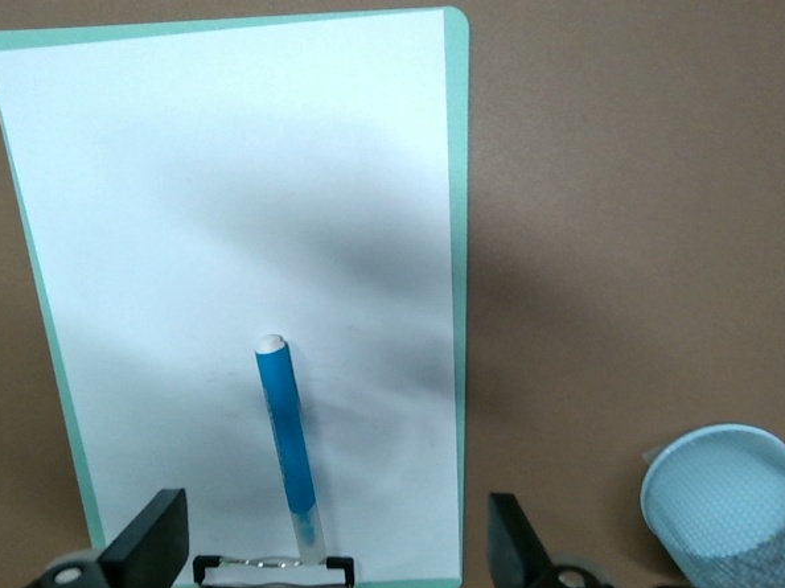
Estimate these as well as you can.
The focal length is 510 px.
**After turning this image 90 degrees to the left, is the cup in the bottom or top half?
A. top
B. bottom**
A

**Cropping away the half of the image without the cup, which half would be kept, left or right?
A. left
B. right**
B

